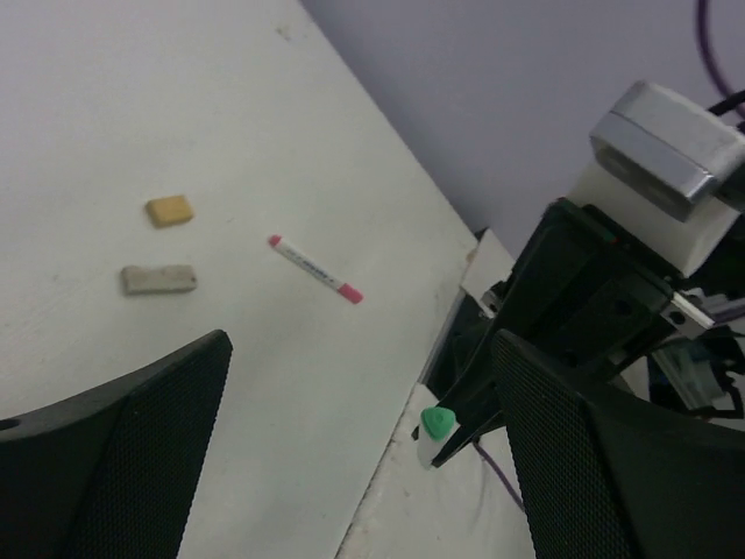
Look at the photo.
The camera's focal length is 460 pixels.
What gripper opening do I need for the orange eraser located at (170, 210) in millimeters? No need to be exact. 37 millimeters
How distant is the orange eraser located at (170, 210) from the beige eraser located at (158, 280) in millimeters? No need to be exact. 66 millimeters
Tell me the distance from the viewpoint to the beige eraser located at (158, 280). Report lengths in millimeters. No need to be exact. 358 millimeters
